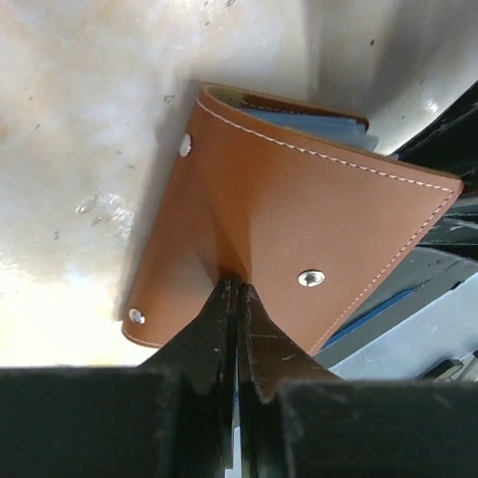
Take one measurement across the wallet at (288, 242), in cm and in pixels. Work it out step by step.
True size ≈ 7.9 cm
Opposite edges: (162, 201), (387, 275)
Apparent size = √((387 - 162)² + (275 - 201)²) = 237 px
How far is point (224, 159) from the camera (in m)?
0.116
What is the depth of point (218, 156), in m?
0.116
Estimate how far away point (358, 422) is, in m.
0.031
